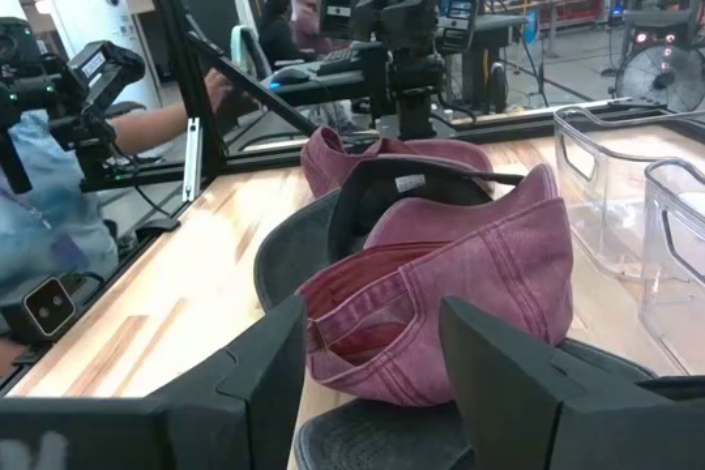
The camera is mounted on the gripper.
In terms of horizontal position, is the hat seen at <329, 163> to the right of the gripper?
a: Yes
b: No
b
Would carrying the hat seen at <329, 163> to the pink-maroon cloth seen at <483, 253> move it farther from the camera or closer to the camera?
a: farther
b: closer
b
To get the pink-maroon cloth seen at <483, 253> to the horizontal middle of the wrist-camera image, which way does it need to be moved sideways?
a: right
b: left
b
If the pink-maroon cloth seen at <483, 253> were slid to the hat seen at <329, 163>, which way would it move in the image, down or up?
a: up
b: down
a
